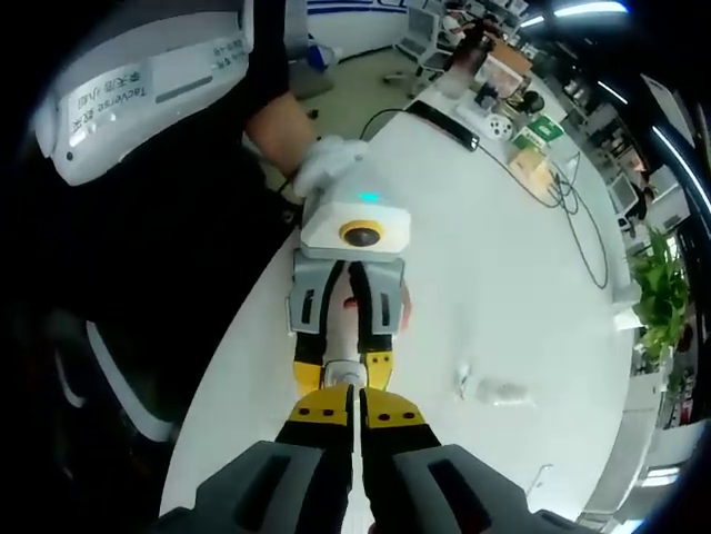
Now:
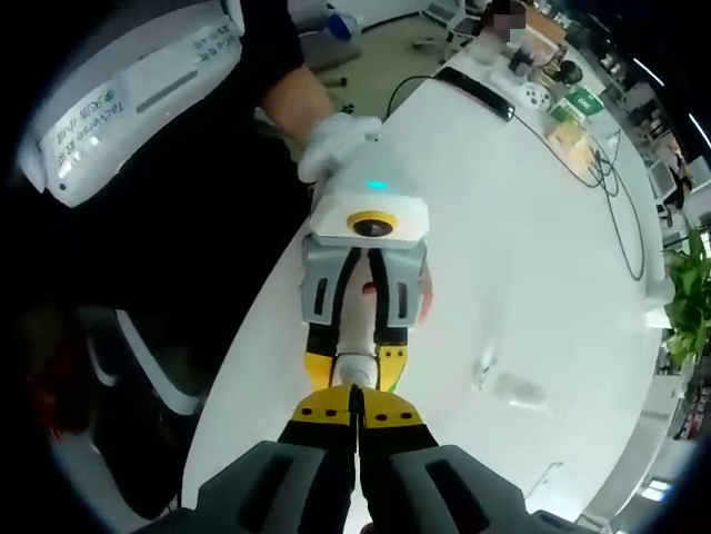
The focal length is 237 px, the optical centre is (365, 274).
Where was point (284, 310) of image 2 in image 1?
[267, 325]
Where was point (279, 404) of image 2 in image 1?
[259, 420]
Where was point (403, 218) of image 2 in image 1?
[390, 228]
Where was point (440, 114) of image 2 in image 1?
[411, 144]
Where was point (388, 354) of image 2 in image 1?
[375, 360]
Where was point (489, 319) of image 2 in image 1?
[464, 330]
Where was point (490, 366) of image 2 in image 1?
[468, 376]
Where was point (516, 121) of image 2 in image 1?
[480, 151]
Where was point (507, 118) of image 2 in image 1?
[471, 148]
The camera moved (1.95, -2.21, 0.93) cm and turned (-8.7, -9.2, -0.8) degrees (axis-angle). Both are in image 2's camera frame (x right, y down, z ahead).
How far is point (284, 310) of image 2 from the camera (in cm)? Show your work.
Match in image 1: (267, 325)
Lens distortion: too large to triangulate
Estimated depth: about 23.6 cm
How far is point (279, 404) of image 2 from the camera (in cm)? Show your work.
Match in image 1: (259, 420)
Lens distortion: too large to triangulate
Estimated depth: about 21.8 cm
